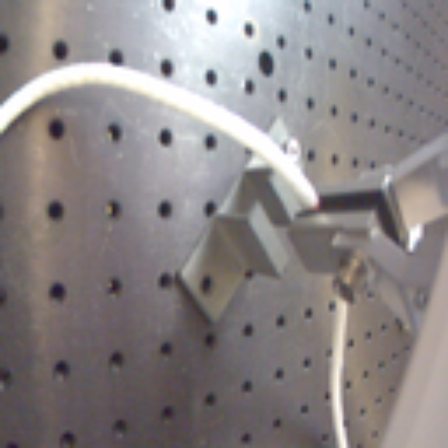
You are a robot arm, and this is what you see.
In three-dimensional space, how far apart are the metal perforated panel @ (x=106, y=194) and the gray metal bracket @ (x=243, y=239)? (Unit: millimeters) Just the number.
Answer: 66
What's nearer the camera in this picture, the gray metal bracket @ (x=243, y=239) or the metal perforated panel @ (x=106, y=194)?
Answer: metal perforated panel
